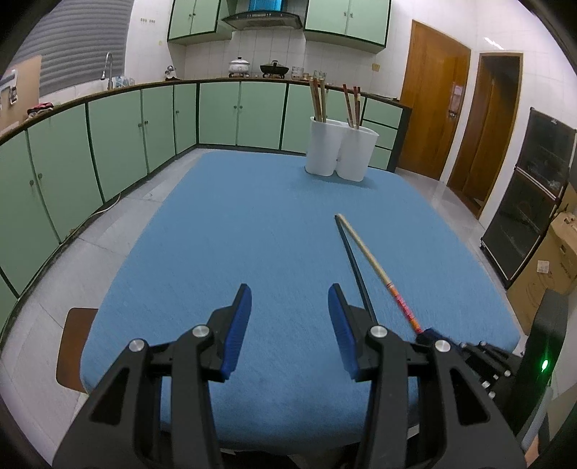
the surface at (135, 244) distance from the surface at (272, 398)	9.8 inches
the surface at (425, 233) distance from the surface at (367, 139)	9.0 inches
the surface at (293, 135) distance from the surface at (300, 346)	83.9 inches
greater camera distance (the surface at (425, 233), the surface at (367, 139))	the surface at (367, 139)
nearer the camera, the surface at (272, 398) or the surface at (293, 135)	the surface at (272, 398)
lens-to-surface at (135, 244) distance	9.7 inches
the surface at (300, 346) range from camera	7.0 inches
